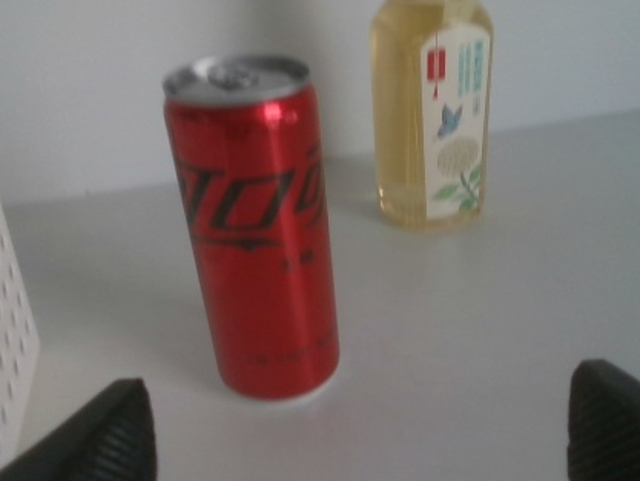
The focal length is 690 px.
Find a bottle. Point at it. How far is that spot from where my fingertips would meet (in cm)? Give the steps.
Where the fingertips would meet: at (363, 424), depth ≈ 11.9 cm
Bottle: at (430, 25), depth ≈ 36.8 cm
Ahead = object depth - fingertip depth = 36.8 - 11.9 = 24.9 cm
Right of the fingertips ≈ 4.4 cm
Down from the fingertips ≈ -14.6 cm
Total distance = sqrt(ahead^2 + right^2 + down^2) = sqrt(24.9^2 + 4.4^2 + (-14.6)^2) = 29.2 cm
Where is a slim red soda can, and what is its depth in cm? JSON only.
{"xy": [240, 109], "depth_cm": 22.6}
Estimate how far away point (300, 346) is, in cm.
29.1
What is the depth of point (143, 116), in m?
0.49
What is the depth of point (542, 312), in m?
0.35
